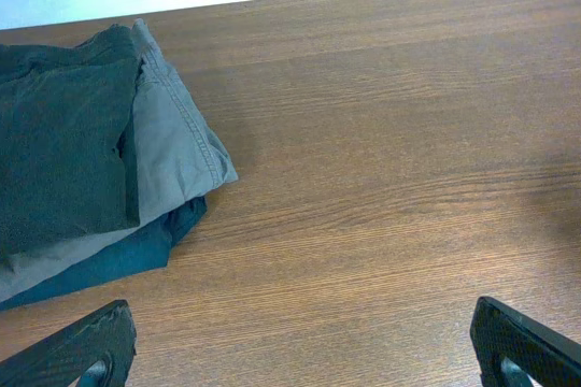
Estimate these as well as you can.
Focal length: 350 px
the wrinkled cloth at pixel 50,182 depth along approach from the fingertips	0.191 m.
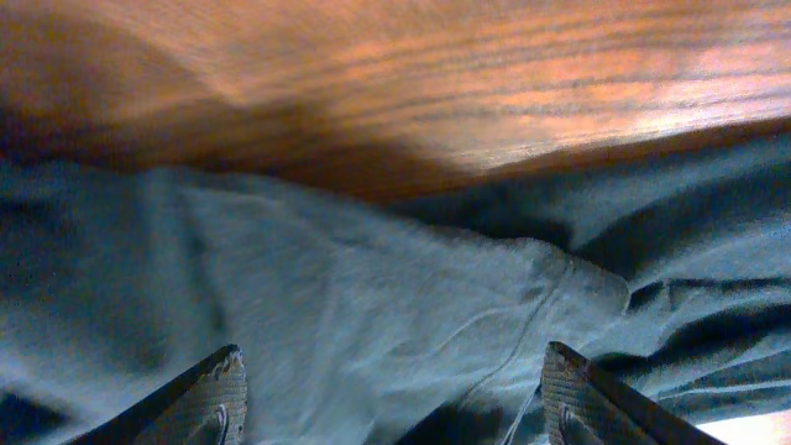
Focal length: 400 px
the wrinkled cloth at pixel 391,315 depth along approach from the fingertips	0.065 m.
